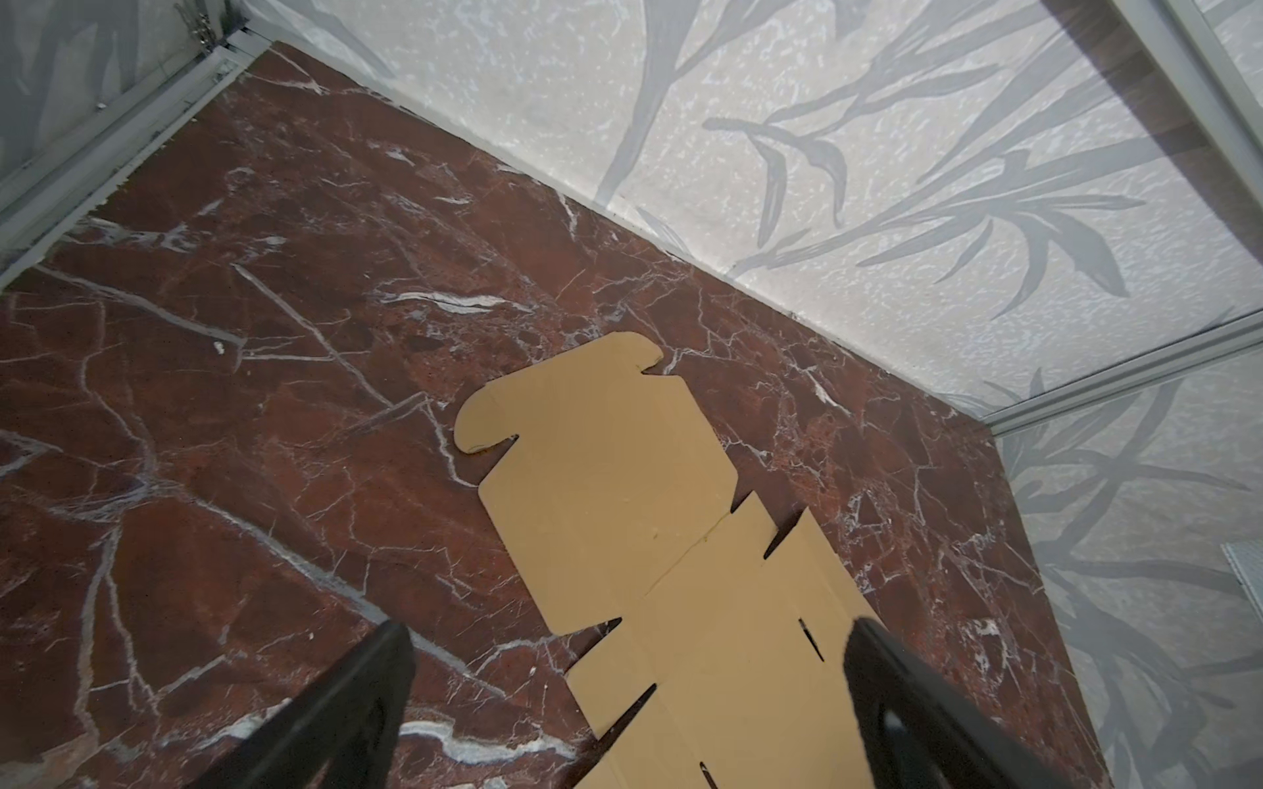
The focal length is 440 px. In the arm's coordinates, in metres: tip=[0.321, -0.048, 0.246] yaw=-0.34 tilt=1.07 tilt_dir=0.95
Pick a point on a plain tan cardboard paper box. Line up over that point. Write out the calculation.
Plain tan cardboard paper box: pixel (607, 494)
Going straight down, the gripper lands at: (447, 669)
Offset right in the picture ≈ 0.106 m
Offset up in the picture ≈ 0.119 m
Picture right, in the arm's axes = (cos(yaw), sin(yaw)) = (cos(-0.34), sin(-0.34)) = (0.943, -0.333)
Picture up, in the arm's axes = (-sin(yaw), cos(yaw)) = (0.333, 0.943)
Move = offset right × picture right + offset up × picture up = 0.106 × (0.943, -0.333) + 0.119 × (0.333, 0.943) = (0.140, 0.077) m
Target = tip + move = (0.321, -0.048) + (0.140, 0.077) = (0.461, 0.029) m
Length of the move = √(0.140² + 0.077²) = 0.160 m
Lined up before the move (within 0.02 m)? 0.160 ≥ 0.02, so no
